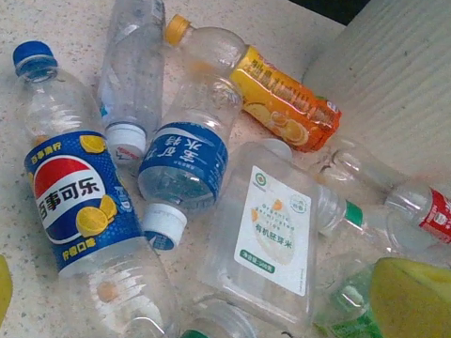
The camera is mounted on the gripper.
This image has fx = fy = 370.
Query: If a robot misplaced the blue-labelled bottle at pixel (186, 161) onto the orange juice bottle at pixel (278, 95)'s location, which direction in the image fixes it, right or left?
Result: left
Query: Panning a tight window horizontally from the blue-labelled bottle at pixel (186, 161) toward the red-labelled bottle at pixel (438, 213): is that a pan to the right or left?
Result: right
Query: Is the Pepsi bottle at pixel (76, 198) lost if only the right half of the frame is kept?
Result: yes
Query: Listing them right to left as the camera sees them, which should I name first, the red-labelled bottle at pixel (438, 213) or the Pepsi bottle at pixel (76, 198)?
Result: the red-labelled bottle
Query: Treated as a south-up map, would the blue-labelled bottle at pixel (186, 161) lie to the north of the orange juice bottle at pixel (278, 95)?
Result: yes
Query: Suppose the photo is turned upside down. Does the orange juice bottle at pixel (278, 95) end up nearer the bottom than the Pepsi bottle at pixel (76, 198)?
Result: yes
